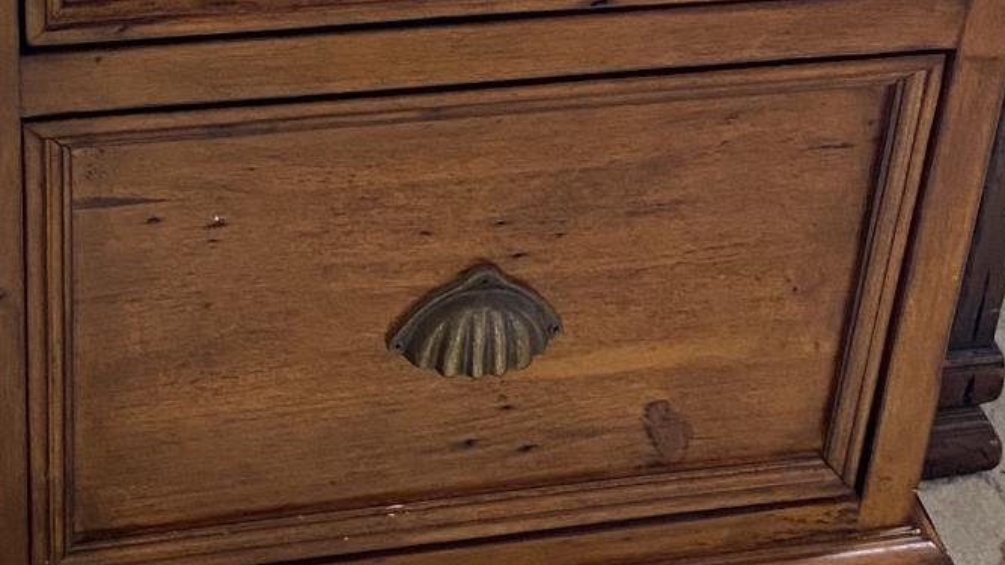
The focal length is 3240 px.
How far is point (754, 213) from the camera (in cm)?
155.6
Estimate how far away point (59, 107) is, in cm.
142.4
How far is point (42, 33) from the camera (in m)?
1.40
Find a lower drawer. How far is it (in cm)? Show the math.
Position in the image: (463, 308)
Edges: (36, 381), (903, 240)
Span in pixels = √((903 - 36)² + (381 - 240)²) = 878 px
Real span ≈ 41.7 cm
Distance = focal length × real span / span in pixels = 3240 × 41.7 / 878 = 153.9 cm
